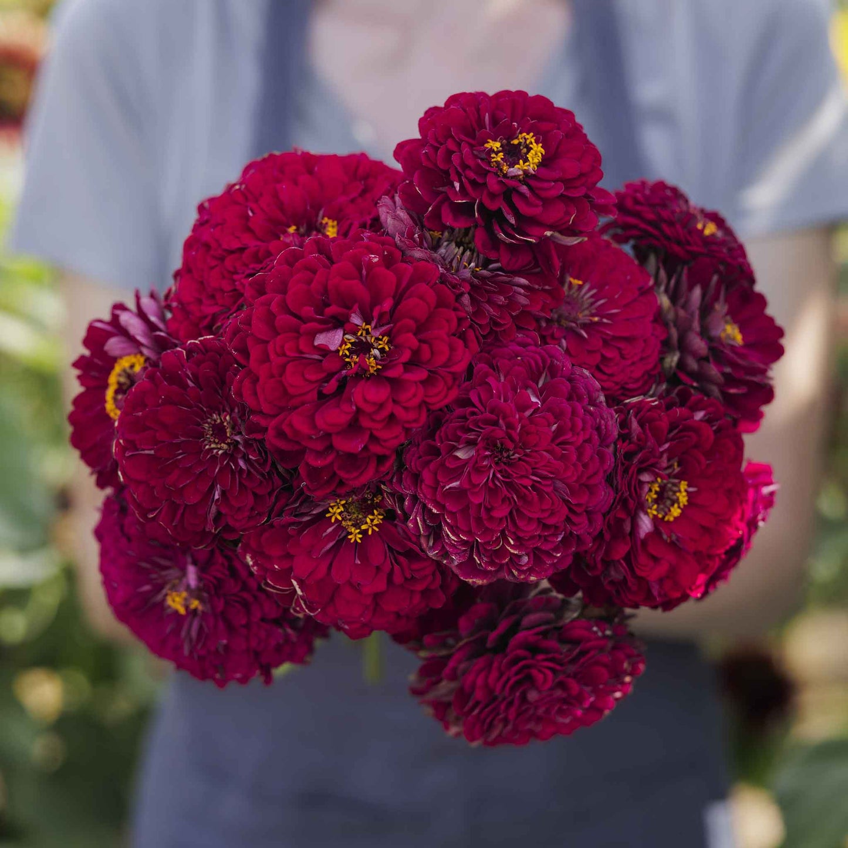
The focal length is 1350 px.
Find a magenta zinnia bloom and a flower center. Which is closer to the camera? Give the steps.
Magenta zinnia bloom: at (348, 355), depth: about 52.9 cm
Flower center: at (121, 382), depth: about 59.7 cm
Compare the depths: 52.9 < 59.7
Closer: magenta zinnia bloom
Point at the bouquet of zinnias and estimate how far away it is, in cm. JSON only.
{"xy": [432, 417], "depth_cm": 54.6}
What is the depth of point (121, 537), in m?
0.617
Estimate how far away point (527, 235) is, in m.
0.545
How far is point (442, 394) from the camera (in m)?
0.528
